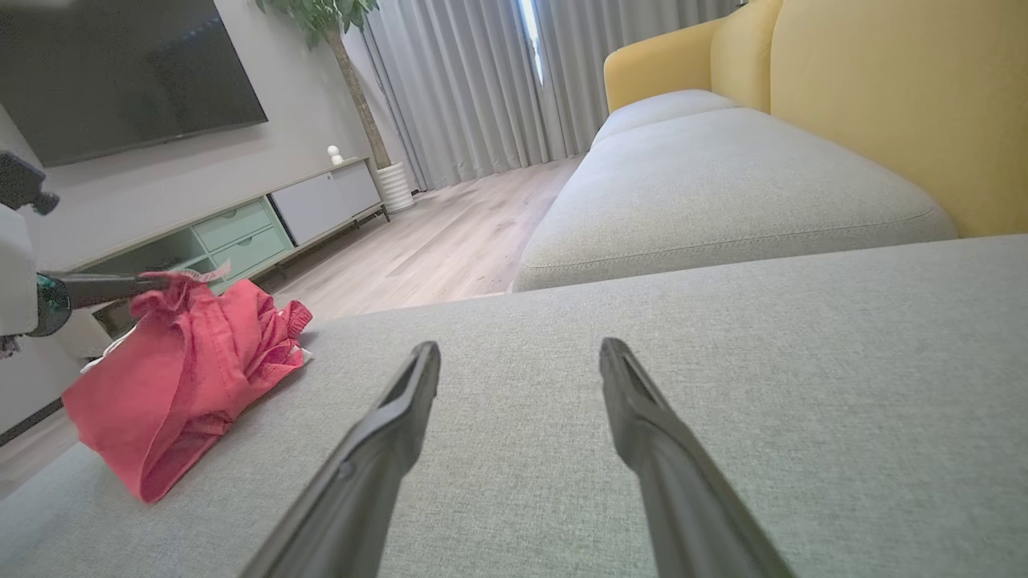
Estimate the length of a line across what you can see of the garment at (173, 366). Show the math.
Actual size ≈ 18.4 cm
Opposite edges: (89, 446), (258, 287)
Apparent size = sqrt((258 - 89)^2 + (446 - 287)^2) = 232 px
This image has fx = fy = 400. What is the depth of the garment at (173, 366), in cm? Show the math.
Distance from the camera = focal length * actual size / apparent size = 400 * 18.4 / 232 = 31.7 cm
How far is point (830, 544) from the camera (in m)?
0.14
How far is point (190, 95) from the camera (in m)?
2.01
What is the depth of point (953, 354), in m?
0.19
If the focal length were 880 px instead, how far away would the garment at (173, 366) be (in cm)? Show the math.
Distance from the camera = focal length * actual size / apparent size = 880 * 18.4 / 232 = 69.8 cm
